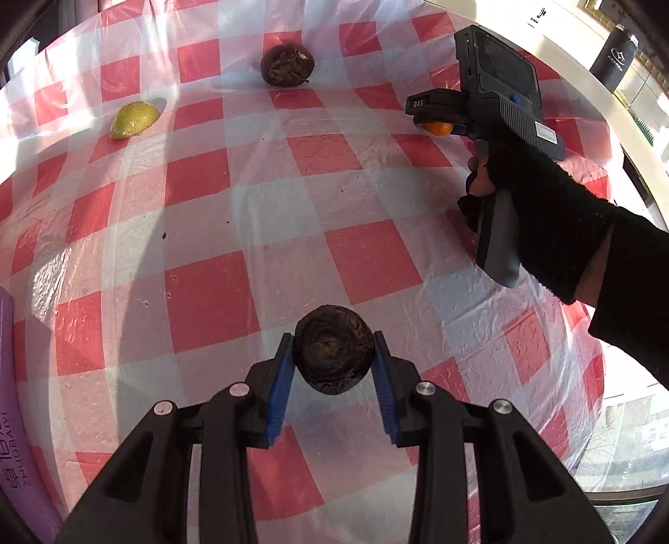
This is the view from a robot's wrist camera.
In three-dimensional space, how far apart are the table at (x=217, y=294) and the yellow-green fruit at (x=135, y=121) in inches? about 9.1 inches
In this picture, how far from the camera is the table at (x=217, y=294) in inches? about 5.8 inches
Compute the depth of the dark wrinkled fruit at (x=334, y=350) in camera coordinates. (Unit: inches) about 4.1 inches
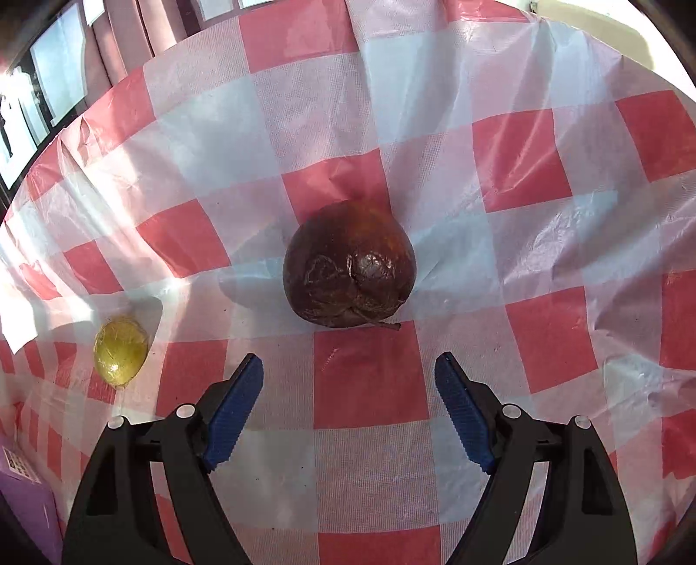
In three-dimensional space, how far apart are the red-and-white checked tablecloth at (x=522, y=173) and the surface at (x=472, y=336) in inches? about 3.8 inches
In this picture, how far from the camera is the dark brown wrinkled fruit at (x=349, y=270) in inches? about 4.1 inches
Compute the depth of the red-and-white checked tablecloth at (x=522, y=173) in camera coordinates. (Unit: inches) about 4.6 inches
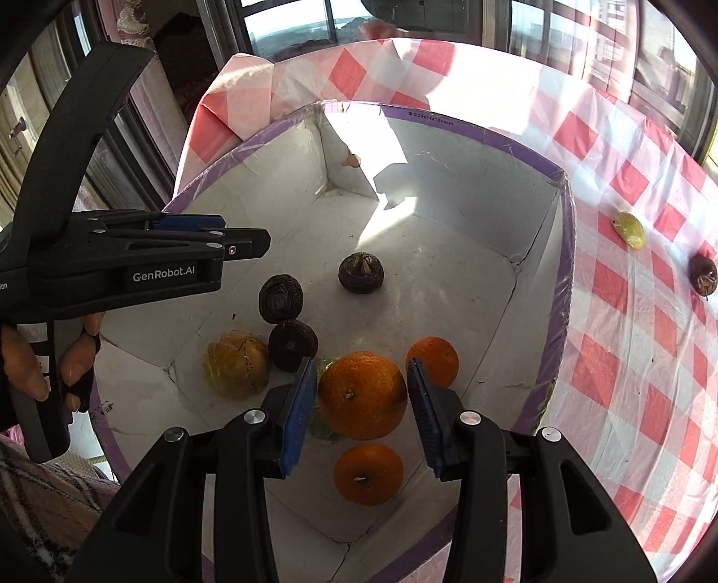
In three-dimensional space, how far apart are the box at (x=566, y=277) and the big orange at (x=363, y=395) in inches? about 4.3 inches
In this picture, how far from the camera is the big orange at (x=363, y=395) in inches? about 3.6 inches
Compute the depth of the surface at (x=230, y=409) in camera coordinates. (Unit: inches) about 8.0 inches
